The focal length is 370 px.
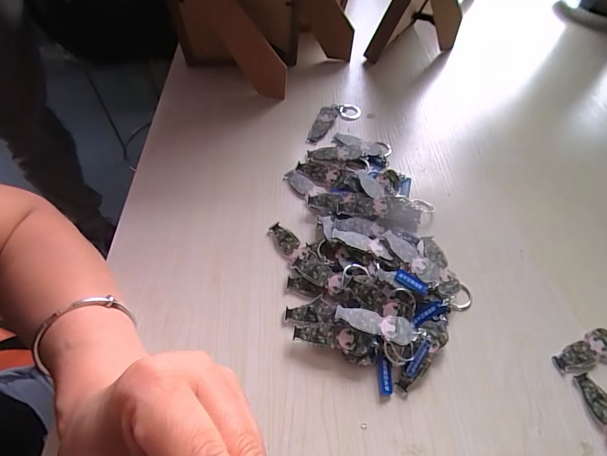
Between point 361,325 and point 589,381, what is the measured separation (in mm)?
177

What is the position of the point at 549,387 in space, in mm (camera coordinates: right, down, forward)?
(187, 121, 276)

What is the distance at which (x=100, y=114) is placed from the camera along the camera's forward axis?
130.7 cm

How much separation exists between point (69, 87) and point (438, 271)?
1.404 metres

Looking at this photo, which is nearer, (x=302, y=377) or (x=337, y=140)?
(x=302, y=377)

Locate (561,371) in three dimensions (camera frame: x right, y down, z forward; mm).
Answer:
(201, 111, 282)

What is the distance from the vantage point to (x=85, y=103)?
1290 millimetres

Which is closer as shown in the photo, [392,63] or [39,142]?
[392,63]

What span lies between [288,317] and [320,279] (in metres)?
0.041

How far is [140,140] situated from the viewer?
1342mm

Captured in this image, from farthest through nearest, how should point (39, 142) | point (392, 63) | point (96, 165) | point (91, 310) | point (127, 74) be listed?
point (96, 165) → point (127, 74) → point (39, 142) → point (392, 63) → point (91, 310)

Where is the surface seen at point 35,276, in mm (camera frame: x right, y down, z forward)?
(-176, 32, 253)

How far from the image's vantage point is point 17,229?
272 mm

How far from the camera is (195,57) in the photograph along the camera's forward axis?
0.478 metres

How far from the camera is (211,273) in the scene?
325 millimetres

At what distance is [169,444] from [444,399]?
0.213 metres

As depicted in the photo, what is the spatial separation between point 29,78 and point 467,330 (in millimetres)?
948

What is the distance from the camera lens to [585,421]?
26.2 centimetres

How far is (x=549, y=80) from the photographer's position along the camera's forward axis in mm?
719

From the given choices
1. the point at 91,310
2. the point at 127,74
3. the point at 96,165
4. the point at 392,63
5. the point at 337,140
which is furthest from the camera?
the point at 96,165

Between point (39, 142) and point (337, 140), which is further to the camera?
point (39, 142)

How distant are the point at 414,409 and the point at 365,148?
267 mm

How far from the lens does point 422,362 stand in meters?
0.278
